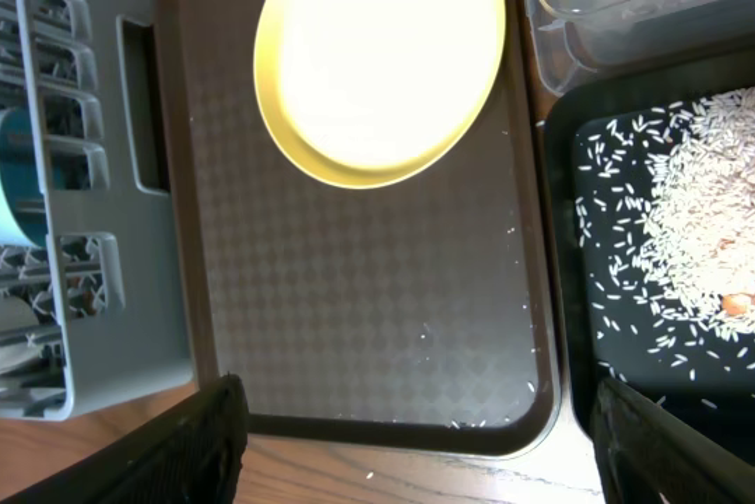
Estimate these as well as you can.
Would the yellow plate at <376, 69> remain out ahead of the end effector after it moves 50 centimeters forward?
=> nope
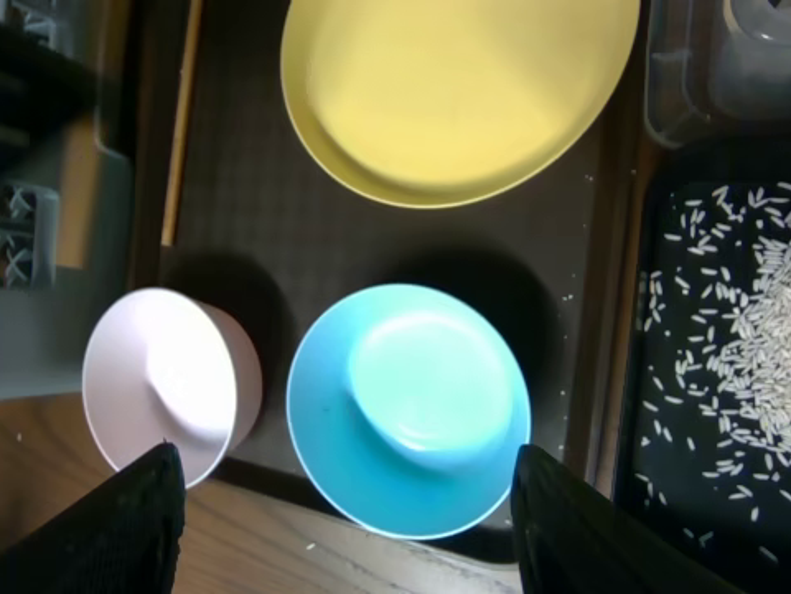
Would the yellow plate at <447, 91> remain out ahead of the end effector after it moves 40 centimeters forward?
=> nope
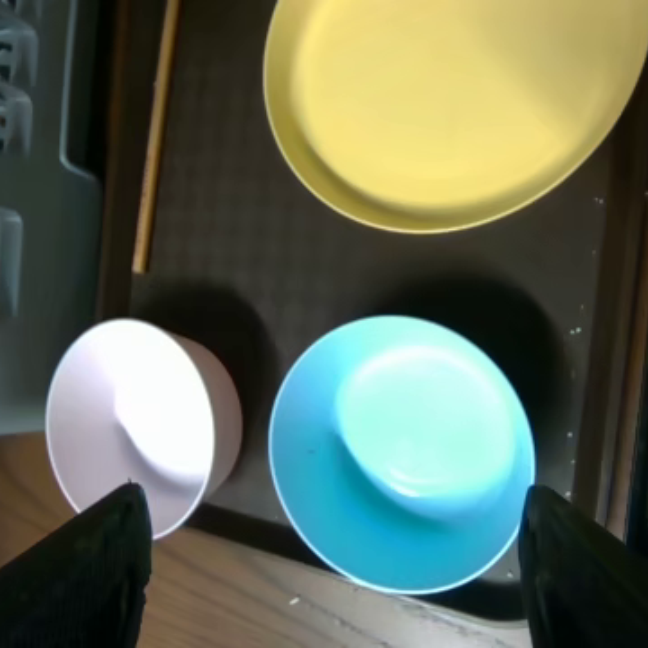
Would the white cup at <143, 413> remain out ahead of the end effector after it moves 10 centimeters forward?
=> yep
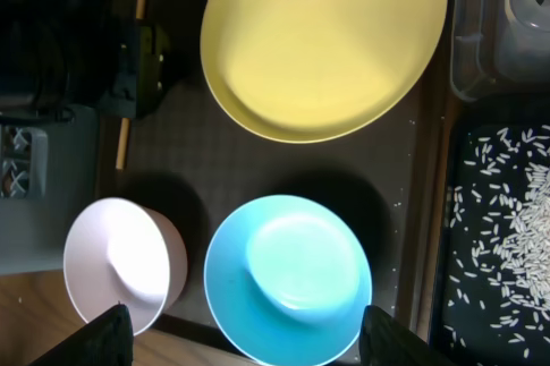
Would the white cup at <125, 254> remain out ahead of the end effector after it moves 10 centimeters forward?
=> yep
